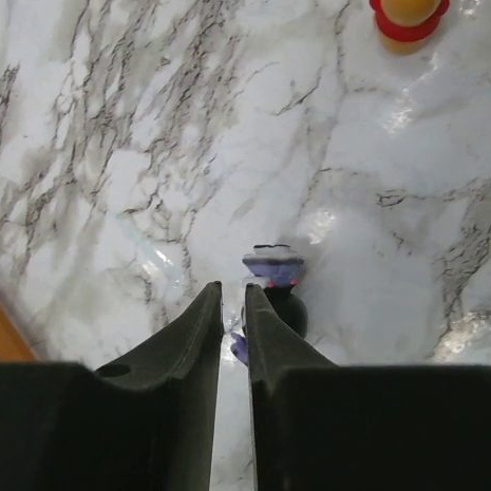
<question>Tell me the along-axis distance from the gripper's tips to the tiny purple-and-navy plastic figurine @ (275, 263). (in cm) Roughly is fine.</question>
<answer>4 centimeters</answer>
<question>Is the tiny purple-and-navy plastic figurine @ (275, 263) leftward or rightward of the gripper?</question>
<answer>right</answer>
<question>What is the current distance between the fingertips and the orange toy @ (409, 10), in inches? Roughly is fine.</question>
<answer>5 inches</answer>
